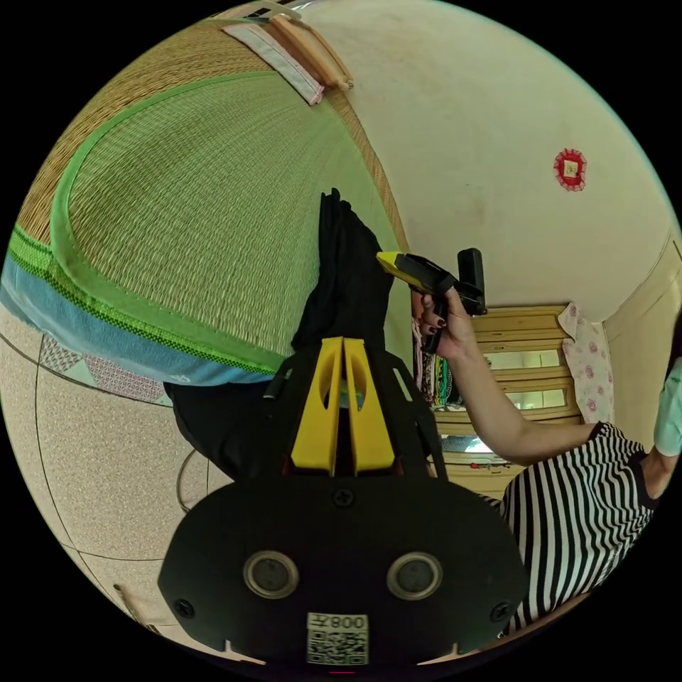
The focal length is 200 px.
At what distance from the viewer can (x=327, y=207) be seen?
0.311m

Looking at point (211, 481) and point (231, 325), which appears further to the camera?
point (211, 481)

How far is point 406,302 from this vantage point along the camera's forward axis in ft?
3.452

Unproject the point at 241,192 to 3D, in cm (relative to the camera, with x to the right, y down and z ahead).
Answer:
(-11.1, -16.8, 16.3)

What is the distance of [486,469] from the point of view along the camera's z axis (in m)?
1.402

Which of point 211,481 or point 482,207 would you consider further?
point 482,207

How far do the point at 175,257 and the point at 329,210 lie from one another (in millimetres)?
290

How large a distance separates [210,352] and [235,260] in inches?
3.52

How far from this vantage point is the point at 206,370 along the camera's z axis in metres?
0.165

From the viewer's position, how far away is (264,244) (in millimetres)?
199

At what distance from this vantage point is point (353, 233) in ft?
1.195

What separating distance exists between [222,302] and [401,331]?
2.611ft

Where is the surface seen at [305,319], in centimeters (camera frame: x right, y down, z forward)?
(-4.7, -3.3, 24.5)

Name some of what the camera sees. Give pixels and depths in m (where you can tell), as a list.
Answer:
- black short sleeve (348, 284)
- green mat (198, 212): 0.123 m

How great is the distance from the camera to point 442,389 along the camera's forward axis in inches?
43.48

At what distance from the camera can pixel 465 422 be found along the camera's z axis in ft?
5.590

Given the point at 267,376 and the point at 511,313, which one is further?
the point at 511,313

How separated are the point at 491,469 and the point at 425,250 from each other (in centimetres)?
210.2
